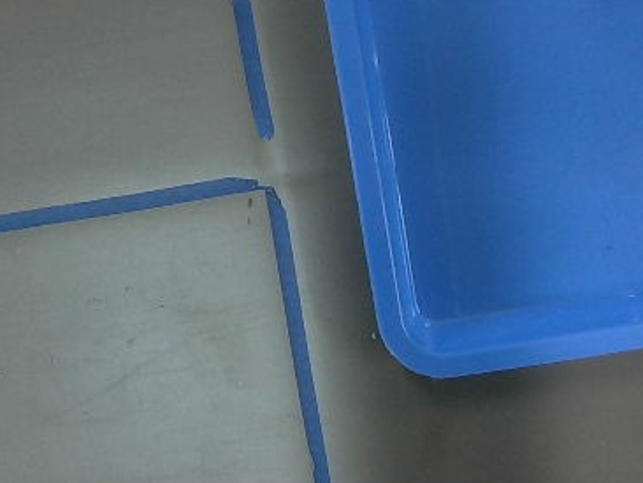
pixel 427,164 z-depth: 0.47m
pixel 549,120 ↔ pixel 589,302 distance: 0.11m
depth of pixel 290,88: 0.47m
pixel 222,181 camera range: 0.48m
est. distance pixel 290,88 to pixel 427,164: 0.09m
